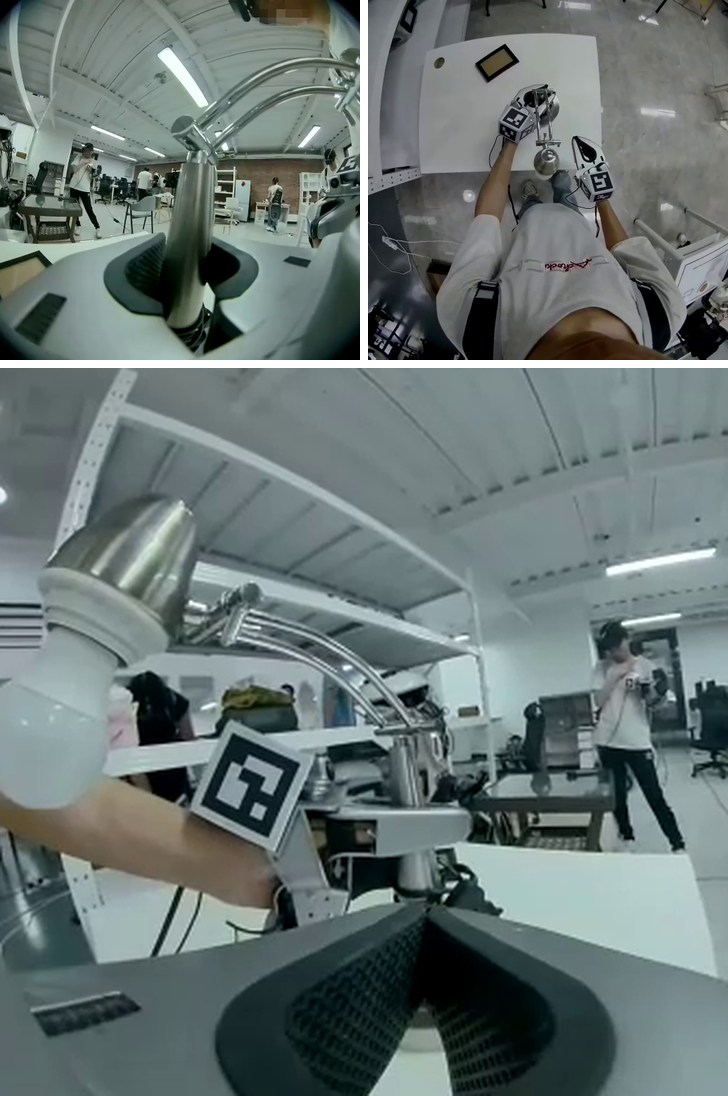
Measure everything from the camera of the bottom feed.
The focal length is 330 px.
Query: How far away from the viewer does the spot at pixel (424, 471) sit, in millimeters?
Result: 2047mm.
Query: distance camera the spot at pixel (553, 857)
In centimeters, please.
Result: 47.2cm.
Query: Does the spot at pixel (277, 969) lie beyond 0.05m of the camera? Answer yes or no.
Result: Yes.
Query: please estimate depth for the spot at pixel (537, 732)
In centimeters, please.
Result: 279.2cm.
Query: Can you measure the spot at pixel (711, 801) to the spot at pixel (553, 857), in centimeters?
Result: 327.0cm.
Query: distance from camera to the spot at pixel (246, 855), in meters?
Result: 0.215m.
